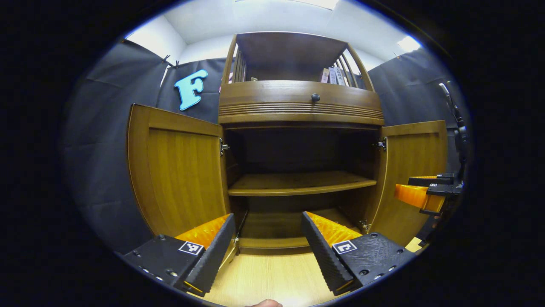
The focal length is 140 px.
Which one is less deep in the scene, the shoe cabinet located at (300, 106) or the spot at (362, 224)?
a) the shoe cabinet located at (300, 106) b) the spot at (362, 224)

a)

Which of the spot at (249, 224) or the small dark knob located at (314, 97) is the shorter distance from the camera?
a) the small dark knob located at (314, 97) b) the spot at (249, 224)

a)

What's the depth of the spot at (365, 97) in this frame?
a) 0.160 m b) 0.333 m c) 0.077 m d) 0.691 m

b)

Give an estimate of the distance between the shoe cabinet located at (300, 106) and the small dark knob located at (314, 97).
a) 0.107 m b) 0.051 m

b)

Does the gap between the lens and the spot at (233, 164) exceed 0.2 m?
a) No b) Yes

b)

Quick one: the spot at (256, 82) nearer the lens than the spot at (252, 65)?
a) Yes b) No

a)

